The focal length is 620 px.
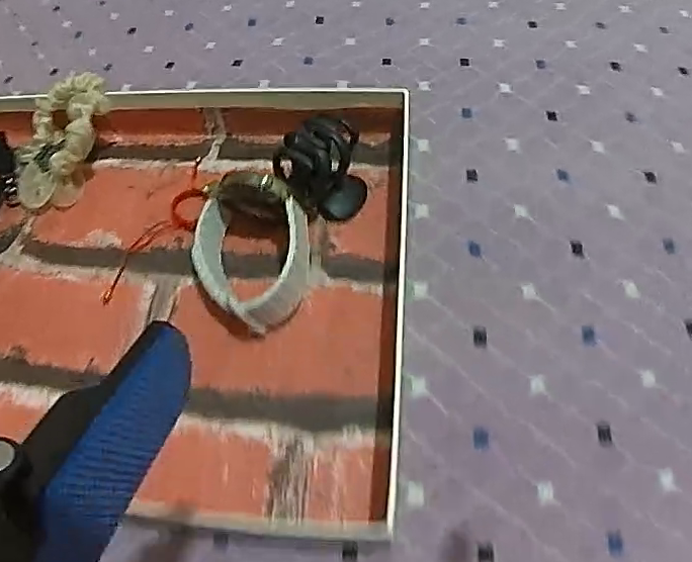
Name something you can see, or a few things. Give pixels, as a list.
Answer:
- tray [387, 317]

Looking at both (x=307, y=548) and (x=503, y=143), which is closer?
(x=307, y=548)

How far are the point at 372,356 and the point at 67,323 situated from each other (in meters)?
0.16

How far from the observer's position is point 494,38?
415 mm

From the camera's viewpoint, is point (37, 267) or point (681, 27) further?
point (681, 27)

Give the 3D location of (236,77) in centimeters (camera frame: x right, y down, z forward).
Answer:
(-7.8, -13.6, 41.0)

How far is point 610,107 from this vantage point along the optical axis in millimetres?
365

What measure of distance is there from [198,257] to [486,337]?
142mm

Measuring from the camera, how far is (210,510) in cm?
25.2

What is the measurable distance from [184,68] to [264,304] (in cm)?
23.0

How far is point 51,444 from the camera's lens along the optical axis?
8.1 cm

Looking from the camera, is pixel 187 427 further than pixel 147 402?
Yes

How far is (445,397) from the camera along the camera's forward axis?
10.79 inches

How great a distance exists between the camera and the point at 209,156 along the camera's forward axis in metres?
0.37

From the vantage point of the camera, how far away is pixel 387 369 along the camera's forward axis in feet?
0.92

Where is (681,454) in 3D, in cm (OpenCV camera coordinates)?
(14.2, 8.3, 24.0)

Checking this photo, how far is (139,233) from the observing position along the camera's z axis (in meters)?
0.34

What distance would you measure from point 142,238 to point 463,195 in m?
0.18
